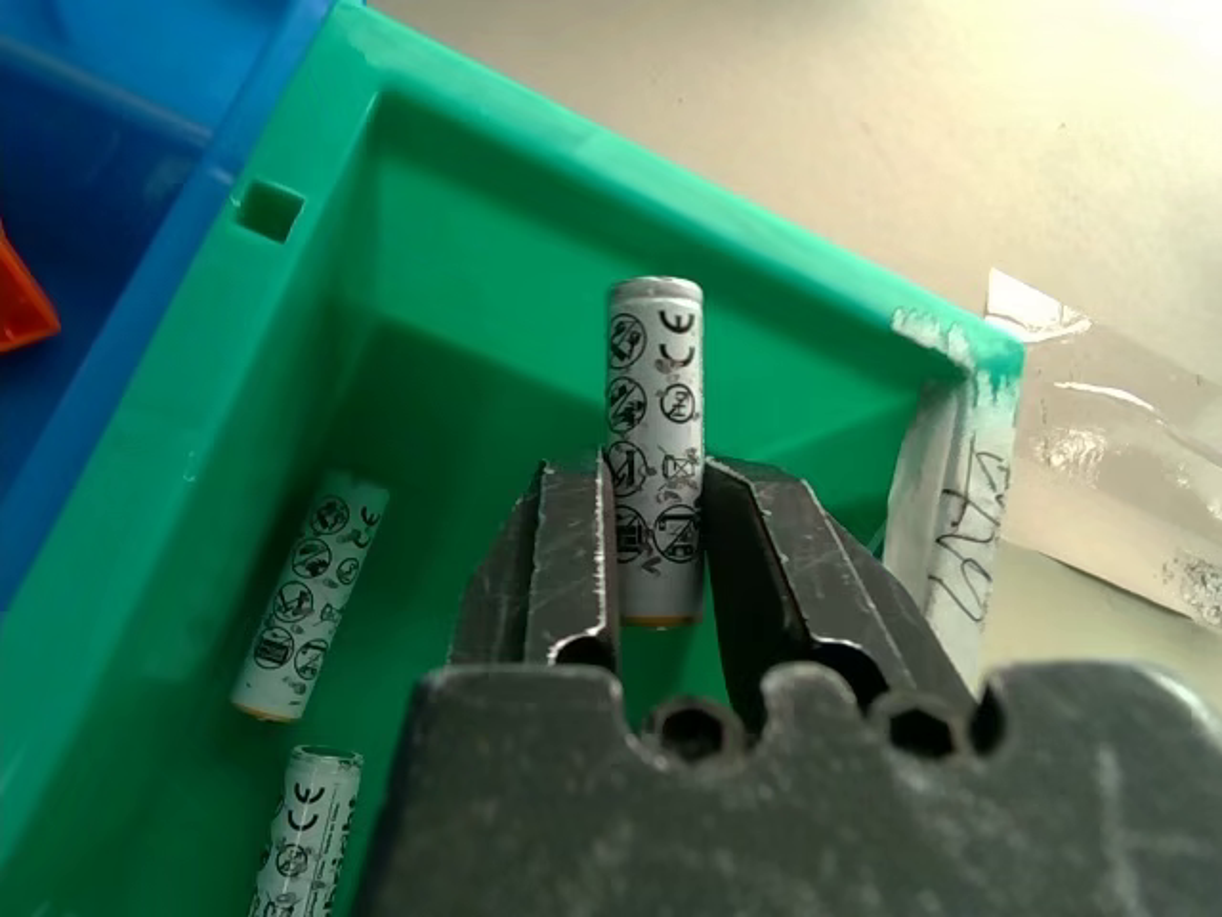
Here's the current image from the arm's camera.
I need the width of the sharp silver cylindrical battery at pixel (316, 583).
1.4 centimetres
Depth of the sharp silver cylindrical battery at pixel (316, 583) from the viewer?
15.4 centimetres
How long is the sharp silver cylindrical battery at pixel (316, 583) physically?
5.0 centimetres
